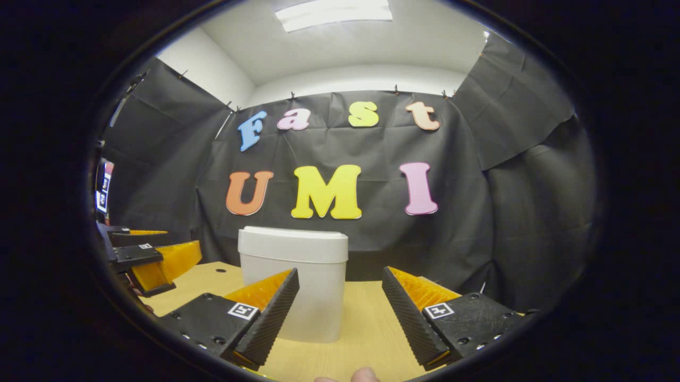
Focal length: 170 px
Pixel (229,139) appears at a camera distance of 1.026 m.
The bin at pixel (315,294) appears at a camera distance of 0.235 m.
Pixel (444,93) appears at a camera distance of 0.809 m.
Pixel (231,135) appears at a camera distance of 1.040 m.
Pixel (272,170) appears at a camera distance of 0.902 m.
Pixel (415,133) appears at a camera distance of 0.828 m.
